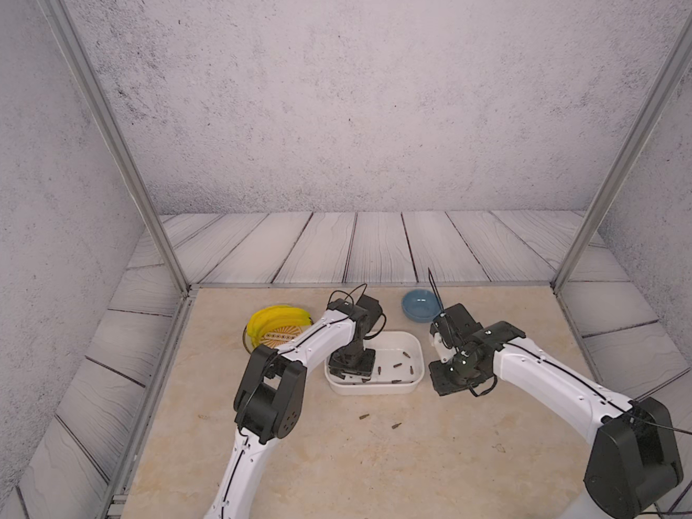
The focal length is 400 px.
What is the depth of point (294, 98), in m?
0.864
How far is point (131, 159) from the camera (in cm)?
94.6
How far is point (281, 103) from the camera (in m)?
0.869
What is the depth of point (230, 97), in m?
0.860
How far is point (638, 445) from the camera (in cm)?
50.1
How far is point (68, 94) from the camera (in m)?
0.782
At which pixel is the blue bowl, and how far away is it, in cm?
(417, 305), 116.5 cm
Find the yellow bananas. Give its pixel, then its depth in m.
(263, 320), 1.078 m
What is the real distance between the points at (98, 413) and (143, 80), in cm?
71.3
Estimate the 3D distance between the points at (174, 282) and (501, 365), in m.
1.013
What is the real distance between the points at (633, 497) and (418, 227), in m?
0.820
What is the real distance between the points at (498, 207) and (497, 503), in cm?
73.0
